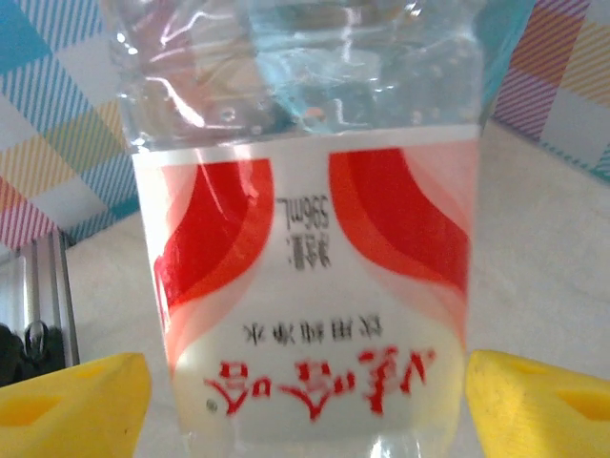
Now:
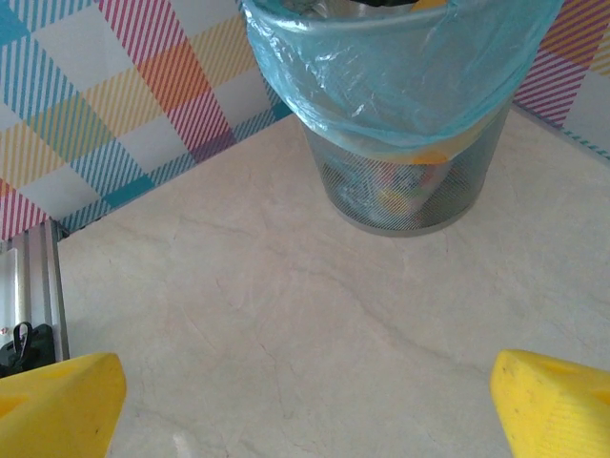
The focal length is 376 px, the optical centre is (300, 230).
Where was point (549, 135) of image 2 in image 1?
[528, 147]
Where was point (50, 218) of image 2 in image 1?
[58, 227]
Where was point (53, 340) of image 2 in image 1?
[63, 341]
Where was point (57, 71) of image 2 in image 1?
[75, 88]
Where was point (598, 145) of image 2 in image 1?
[572, 155]
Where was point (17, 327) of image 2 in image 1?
[28, 330]
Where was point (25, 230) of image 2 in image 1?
[33, 239]
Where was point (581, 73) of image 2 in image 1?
[553, 91]
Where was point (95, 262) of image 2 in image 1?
[103, 268]
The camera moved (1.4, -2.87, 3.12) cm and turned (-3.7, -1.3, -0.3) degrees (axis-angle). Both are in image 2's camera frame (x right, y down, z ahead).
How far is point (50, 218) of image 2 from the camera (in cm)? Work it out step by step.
Match in image 1: (58, 227)
Lens distortion: small
Corrected for the turn = (58, 227) rotated by (3.7, 1.3, 0.3) degrees = (69, 202)
Disparity in x = 69 - 50 = 19 px
Pixels from centre = 69 - 300 = -231 px
Depth = (focal length * move right - pixels from centre * move ahead) / disparity = (376 * 1.4 - (-231) * 3.12) / 19 = (526.4 - (-720.72)) / 19 = 1247.12 / 19 = 65.6 cm
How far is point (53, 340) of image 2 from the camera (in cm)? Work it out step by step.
Match in image 1: (63, 341)
Lens distortion: small
Corrected for the turn = (63, 341) rotated by (3.7, 1.3, 0.3) degrees = (78, 313)
Disparity in y = 313 - 340 = -27 px
Pixels from centre = 313 - 230 = 83 px
Depth = (focal length * move down - pixels from centre * move ahead) / disparity = (376 * (-2.87) - 83 * 3.12) / (-27) = (-1079.12 - 258.96) / (-27) = -1338.08 / (-27) = 49.6 cm
